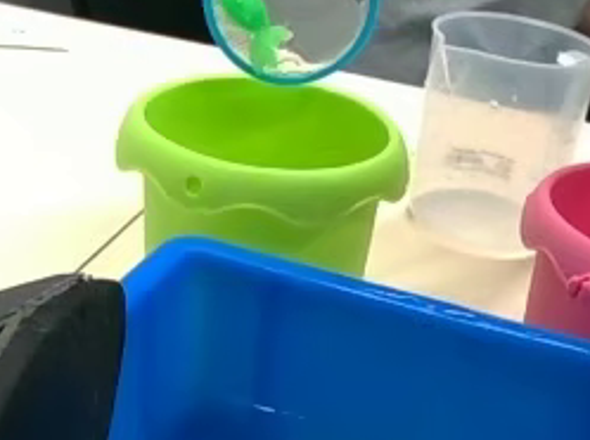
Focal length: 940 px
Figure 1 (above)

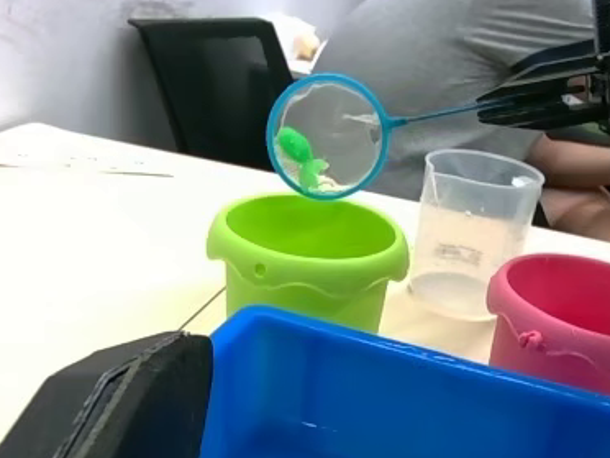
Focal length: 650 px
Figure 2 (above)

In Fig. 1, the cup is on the right.
